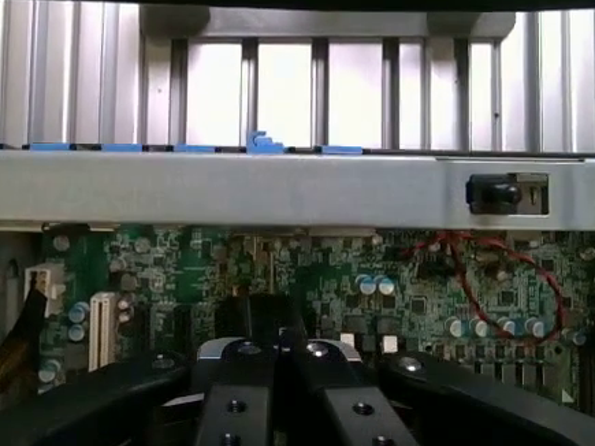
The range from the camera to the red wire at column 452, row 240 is 10.6 inches.
